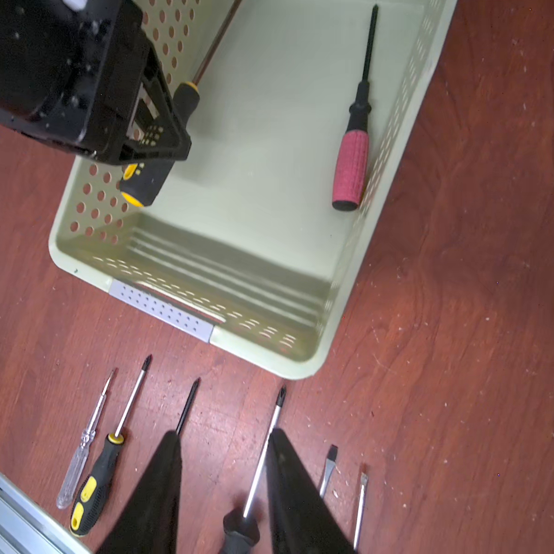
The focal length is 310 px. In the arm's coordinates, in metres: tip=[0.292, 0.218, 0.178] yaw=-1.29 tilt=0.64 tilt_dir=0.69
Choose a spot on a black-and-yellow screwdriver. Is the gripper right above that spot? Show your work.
Black-and-yellow screwdriver: pixel (146, 185)
Going straight down, the gripper lands at: (291, 365)
Gap right in the picture ≈ -0.101 m
Gap up in the picture ≈ 0.131 m
Picture right, in the arm's axes = (cos(yaw), sin(yaw)) = (cos(-1.29), sin(-1.29)) = (0.277, -0.961)
Picture up, in the arm's axes = (-sin(yaw), cos(yaw)) = (0.961, 0.277)
Move = gap right × picture right + gap up × picture up = -0.101 × (0.277, -0.961) + 0.131 × (0.961, 0.277) = (0.098, 0.133) m
Target = tip + move = (0.292, 0.218) + (0.098, 0.133) = (0.390, 0.351) m
Length of the move = √(0.098² + 0.133²) = 0.165 m
Lined up (within 0.02 m)? 0.165 ≥ 0.02, so no
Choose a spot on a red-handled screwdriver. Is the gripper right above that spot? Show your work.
Red-handled screwdriver: pixel (350, 167)
Going straight down, the gripper lands at: (291, 365)
Gap right in the picture ≈ 0.049 m
Gap up in the picture ≈ 0.142 m
Picture right, in the arm's axes = (cos(yaw), sin(yaw)) = (cos(-1.29), sin(-1.29)) = (0.277, -0.961)
Picture up, in the arm's axes = (-sin(yaw), cos(yaw)) = (0.961, 0.277)
Move = gap right × picture right + gap up × picture up = 0.049 × (0.277, -0.961) + 0.142 × (0.961, 0.277) = (0.150, -0.008) m
Target = tip + move = (0.292, 0.218) + (0.150, -0.008) = (0.442, 0.210) m
Length of the move = √(0.150² + (-0.008)²) = 0.150 m
Lined up (within 0.02 m)? 0.150 ≥ 0.02, so no
